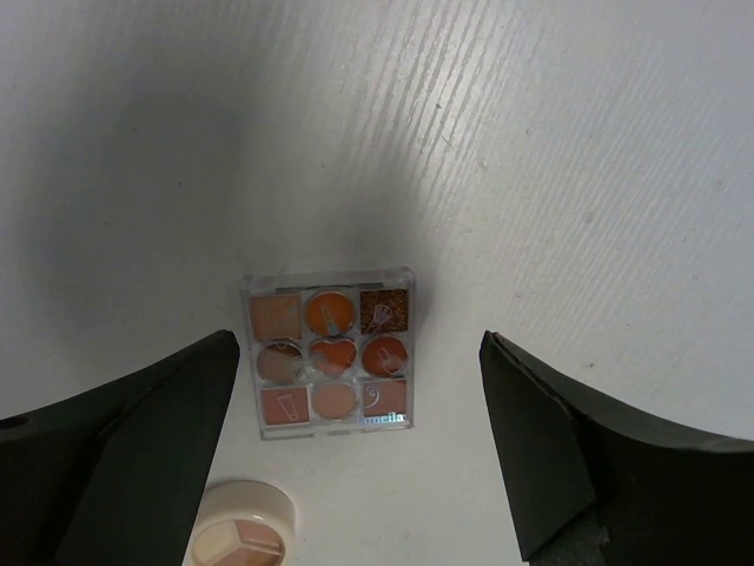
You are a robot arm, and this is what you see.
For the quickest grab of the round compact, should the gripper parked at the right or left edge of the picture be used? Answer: left
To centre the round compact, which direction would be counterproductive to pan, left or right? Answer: right
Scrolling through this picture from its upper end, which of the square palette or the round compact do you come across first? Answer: the square palette
